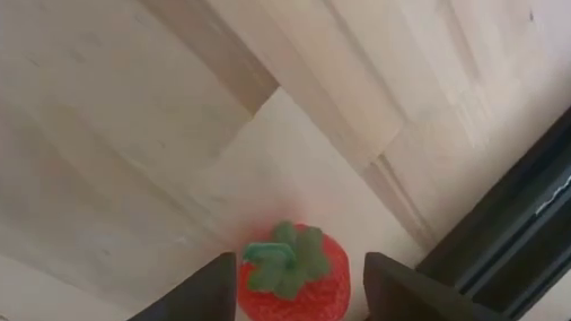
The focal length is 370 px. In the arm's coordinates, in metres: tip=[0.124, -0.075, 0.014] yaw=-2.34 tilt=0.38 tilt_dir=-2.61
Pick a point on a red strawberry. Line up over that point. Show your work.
Red strawberry: at (296, 292)
Where the gripper would land: (298, 253)
Error right in the picture ~ -0.003 m
Error up in the picture ~ -0.010 m
Picture right, in the arm's axes = (cos(yaw), sin(yaw)) = (cos(-2.34), sin(-2.34)) = (-0.696, -0.718)
Picture up, in the arm's axes = (-sin(yaw), cos(yaw)) = (0.718, -0.696)
Move = error right * picture right + error up * picture up = -0.003 * (-0.696, -0.718) + (-0.010) * (0.718, -0.696) = (-0.005, 0.009) m
New position = tip + move = (0.124, -0.075) + (-0.005, 0.009) = (0.119, -0.066) m
Distance to move = sqrt((-0.005)**2 + 0.009**2) = 0.010 m
Lined up before the move (within 0.02 m)? 0.010 < 0.02, so yes
